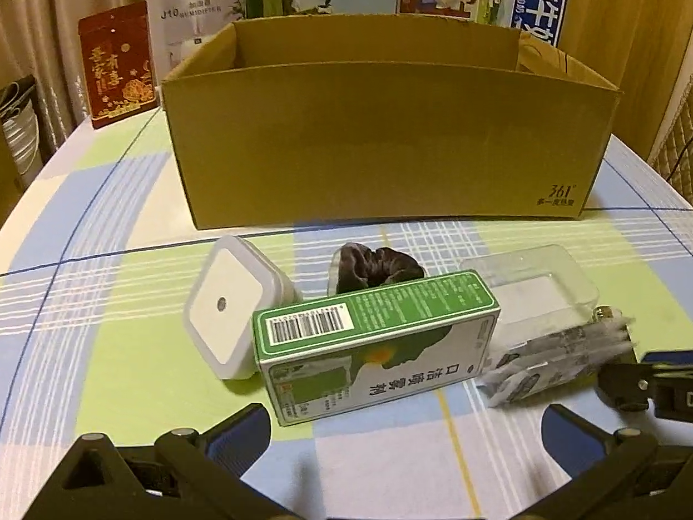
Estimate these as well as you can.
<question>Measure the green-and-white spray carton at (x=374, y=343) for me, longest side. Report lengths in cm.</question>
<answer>11.3</answer>
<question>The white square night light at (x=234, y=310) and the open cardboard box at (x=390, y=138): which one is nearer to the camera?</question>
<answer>white square night light</answer>
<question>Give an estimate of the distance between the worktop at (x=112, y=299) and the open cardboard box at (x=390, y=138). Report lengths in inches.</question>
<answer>9.1</answer>
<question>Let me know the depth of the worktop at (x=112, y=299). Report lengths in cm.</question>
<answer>24.6</answer>
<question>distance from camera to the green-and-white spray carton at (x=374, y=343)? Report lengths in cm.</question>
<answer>18.0</answer>
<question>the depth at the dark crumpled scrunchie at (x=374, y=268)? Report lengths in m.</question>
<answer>0.246</answer>
